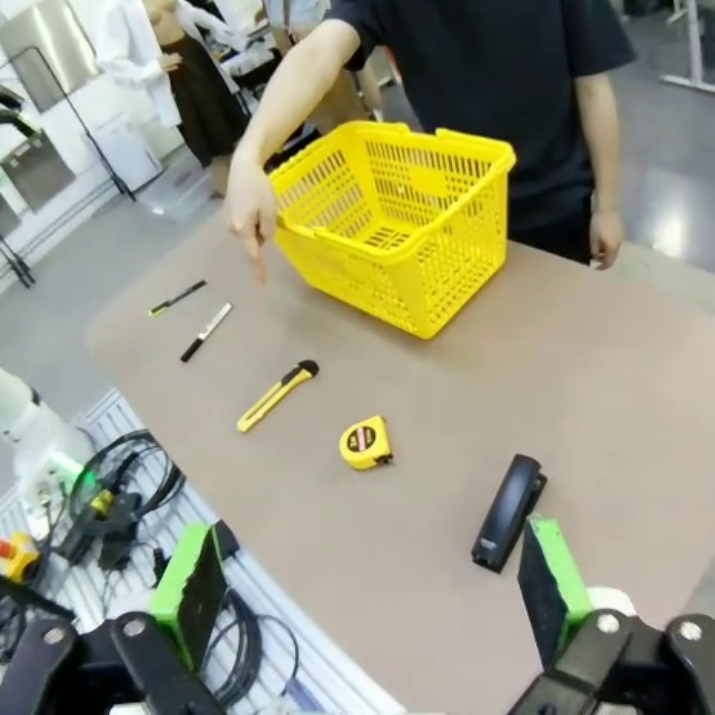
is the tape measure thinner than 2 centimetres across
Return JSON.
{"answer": false}
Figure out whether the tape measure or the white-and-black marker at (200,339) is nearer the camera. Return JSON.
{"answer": "tape measure"}
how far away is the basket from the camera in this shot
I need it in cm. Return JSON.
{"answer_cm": 96.8}
